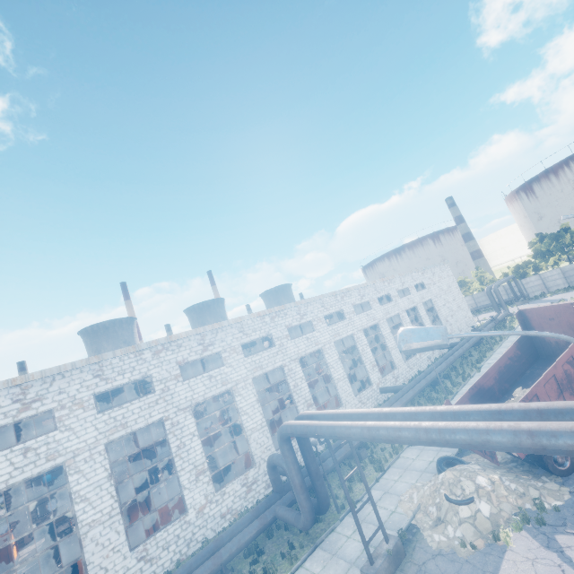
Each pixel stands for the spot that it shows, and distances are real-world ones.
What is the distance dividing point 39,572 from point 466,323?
164 ft

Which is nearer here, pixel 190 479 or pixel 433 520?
pixel 433 520

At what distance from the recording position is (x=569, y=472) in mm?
11055

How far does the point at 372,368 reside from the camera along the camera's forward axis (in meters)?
27.9

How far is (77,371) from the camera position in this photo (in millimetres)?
14914

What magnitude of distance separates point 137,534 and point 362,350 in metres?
21.2

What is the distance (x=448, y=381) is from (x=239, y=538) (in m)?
21.1

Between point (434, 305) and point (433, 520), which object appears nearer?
point (433, 520)

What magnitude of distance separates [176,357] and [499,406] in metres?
16.4

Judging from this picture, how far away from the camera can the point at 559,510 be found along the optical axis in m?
9.72

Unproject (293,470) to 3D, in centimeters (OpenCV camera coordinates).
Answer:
(29, 779, 1220)

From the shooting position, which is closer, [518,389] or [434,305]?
[518,389]

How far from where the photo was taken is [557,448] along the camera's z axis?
5.30 m

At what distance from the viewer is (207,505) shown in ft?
53.0

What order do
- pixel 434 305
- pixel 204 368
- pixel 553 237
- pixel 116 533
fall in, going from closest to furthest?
pixel 116 533, pixel 204 368, pixel 434 305, pixel 553 237

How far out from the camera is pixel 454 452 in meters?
15.3

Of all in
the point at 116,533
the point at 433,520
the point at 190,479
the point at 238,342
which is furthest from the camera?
the point at 238,342

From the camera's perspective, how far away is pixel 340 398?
80.1 feet

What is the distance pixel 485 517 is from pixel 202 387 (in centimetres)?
1489

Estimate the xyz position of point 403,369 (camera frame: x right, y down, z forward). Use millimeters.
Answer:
(12362, 8734, 30547)

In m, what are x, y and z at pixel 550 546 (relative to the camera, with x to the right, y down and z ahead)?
(8.07, 7.96, 8.80)

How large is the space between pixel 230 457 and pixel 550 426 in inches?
825

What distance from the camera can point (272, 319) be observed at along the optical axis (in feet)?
75.7
